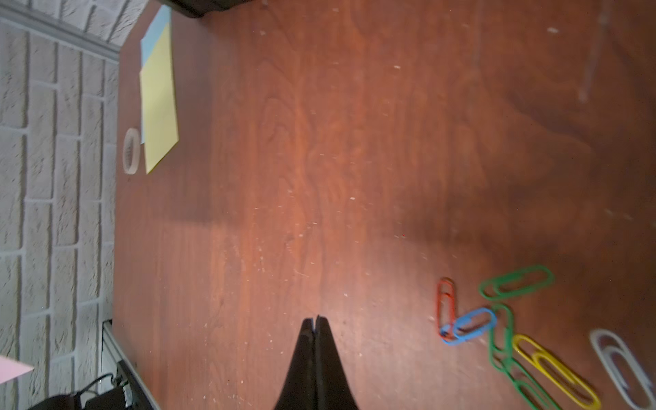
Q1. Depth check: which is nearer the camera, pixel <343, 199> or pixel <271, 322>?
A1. Pixel <343, 199>

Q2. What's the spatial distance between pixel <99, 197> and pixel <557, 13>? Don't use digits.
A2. Eight hundred ninety-four millimetres

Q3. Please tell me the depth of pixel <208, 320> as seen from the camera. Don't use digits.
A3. Two hundred seventy-seven millimetres

